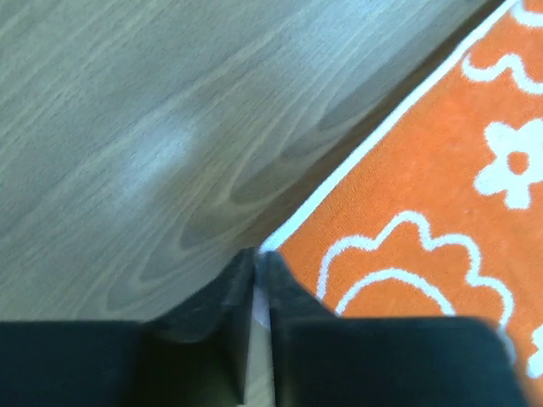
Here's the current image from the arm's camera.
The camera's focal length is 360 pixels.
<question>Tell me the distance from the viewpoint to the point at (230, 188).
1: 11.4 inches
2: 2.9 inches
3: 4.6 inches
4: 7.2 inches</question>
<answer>4</answer>
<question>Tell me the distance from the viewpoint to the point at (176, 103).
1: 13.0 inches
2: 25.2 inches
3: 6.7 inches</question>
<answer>3</answer>
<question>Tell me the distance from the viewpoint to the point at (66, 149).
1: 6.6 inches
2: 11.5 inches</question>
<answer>1</answer>
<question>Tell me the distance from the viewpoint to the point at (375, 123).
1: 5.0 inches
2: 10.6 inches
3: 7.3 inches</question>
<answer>3</answer>
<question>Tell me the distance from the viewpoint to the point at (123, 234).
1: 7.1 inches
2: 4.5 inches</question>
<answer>1</answer>
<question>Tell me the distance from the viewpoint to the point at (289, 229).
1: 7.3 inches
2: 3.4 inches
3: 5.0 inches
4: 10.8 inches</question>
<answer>1</answer>
